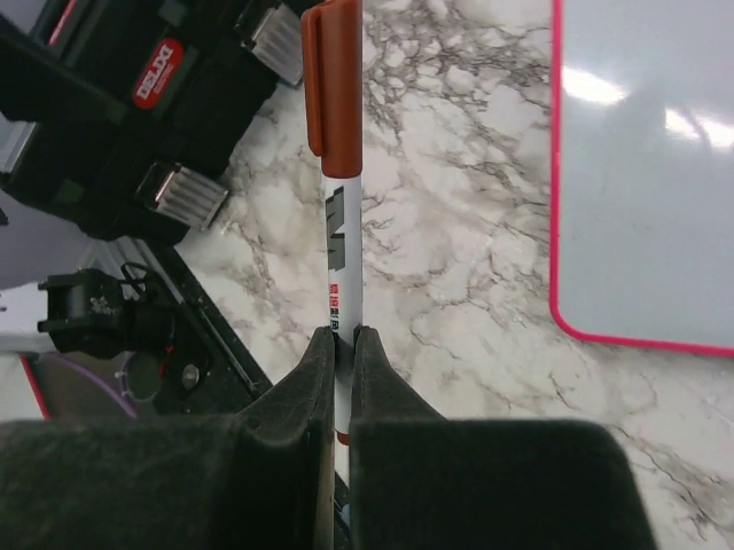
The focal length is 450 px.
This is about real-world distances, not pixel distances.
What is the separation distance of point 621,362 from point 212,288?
1.493 feet

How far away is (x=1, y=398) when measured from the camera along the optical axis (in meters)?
0.786

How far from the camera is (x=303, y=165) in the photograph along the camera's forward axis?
530 millimetres

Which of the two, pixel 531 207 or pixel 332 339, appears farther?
pixel 531 207

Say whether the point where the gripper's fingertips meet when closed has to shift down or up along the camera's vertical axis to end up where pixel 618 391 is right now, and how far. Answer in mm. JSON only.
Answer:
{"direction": "down", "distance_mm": 61}

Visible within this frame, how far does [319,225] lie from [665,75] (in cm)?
34.1

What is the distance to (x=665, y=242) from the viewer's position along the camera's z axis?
257mm

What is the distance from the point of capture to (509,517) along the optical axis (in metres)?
0.031

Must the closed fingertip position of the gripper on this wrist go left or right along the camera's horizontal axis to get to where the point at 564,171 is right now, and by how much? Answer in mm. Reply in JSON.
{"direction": "right", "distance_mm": 124}

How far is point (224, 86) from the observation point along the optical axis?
20.82 inches

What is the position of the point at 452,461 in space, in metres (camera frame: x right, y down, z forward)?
(0.006, 0.014, 0.033)

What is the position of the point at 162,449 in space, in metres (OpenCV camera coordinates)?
(-0.015, 0.013, 0.033)

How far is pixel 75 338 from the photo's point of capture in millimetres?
467

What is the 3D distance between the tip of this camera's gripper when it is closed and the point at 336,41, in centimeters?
8.7

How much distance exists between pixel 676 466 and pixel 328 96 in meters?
0.324

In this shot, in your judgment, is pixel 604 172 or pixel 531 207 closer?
pixel 604 172

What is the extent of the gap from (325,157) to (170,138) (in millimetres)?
471

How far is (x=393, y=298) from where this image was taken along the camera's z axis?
428 millimetres

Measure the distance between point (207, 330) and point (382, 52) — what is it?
39.0 cm

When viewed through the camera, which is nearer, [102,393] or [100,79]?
[100,79]

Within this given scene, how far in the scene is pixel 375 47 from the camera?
1.678 feet

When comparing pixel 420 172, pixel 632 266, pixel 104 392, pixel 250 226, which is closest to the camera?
pixel 632 266

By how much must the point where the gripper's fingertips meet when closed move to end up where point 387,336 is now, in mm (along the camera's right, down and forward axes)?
(22, 35, 274)

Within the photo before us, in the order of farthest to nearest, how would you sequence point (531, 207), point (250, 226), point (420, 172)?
point (250, 226) → point (420, 172) → point (531, 207)

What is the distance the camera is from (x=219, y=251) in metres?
0.577

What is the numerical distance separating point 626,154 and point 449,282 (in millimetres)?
183

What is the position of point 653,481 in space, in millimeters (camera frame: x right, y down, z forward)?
(21, 15, 33)
